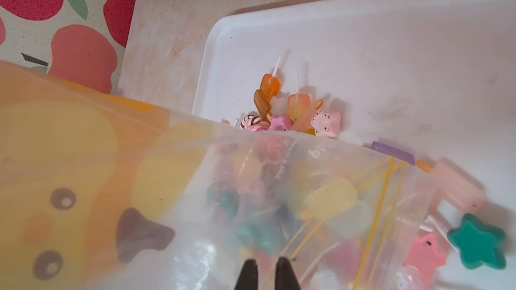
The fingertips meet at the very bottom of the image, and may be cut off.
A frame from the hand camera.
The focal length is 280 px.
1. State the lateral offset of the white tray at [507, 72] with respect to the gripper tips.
right by 12.6 cm
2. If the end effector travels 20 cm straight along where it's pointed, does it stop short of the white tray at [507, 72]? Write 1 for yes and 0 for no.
0
